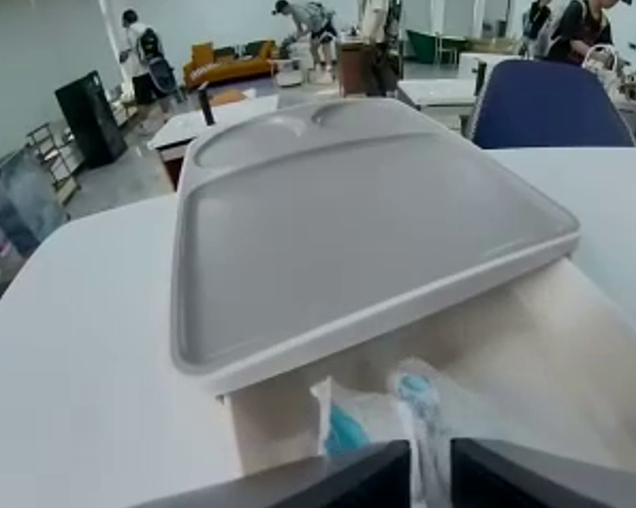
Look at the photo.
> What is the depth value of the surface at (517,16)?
463.8 cm from the camera.
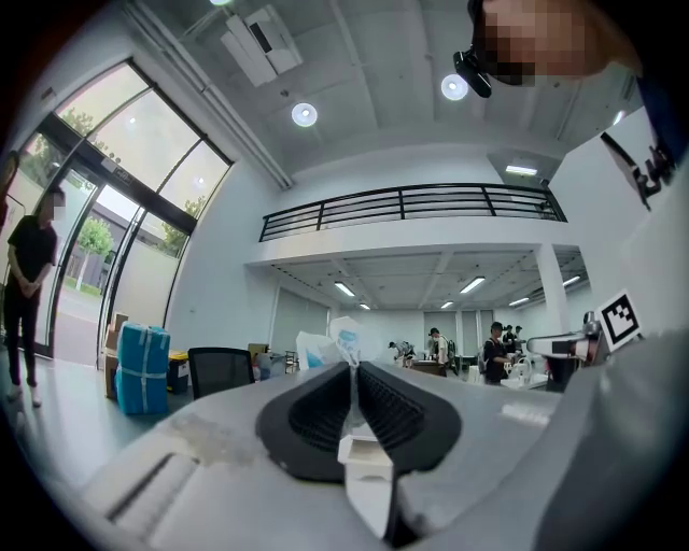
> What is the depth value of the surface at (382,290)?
482.2 cm from the camera.
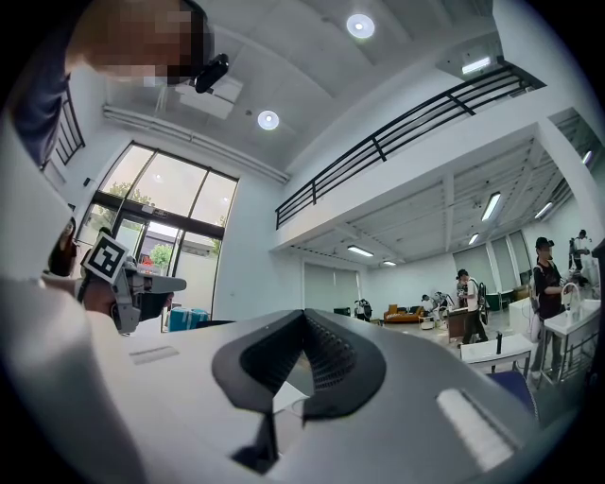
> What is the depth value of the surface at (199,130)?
286.5 cm from the camera.
